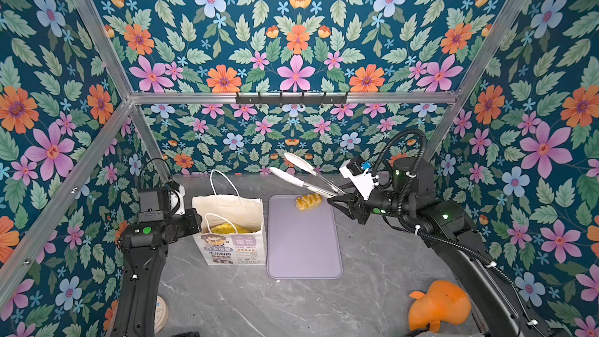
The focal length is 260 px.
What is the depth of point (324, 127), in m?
1.07
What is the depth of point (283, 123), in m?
1.05
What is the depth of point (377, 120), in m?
1.04
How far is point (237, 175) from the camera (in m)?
1.27
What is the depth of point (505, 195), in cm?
78.6
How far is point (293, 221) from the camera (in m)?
1.06
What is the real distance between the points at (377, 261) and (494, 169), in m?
0.47
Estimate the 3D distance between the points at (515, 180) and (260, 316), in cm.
86.2
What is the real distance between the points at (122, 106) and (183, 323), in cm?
76.6
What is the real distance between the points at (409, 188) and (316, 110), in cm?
61.7
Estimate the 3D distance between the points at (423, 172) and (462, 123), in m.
0.68
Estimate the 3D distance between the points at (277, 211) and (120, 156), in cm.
62.2
